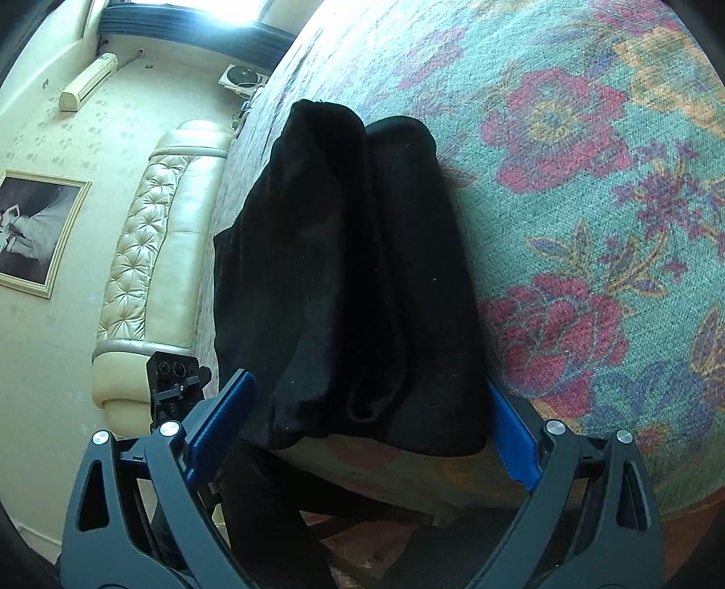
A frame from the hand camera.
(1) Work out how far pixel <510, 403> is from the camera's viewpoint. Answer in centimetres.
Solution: 8.6
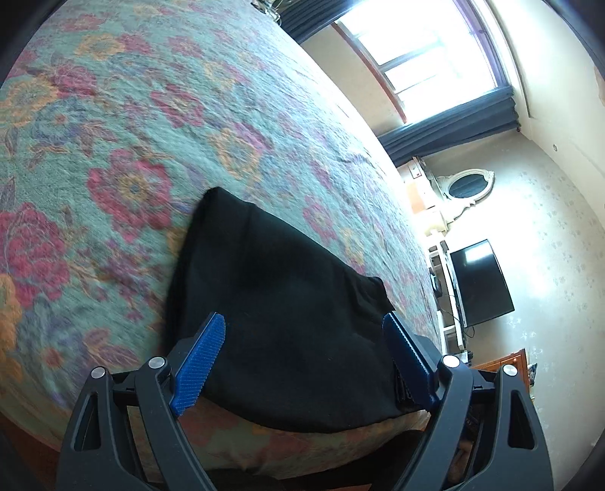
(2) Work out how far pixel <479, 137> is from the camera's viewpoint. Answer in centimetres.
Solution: 228.6
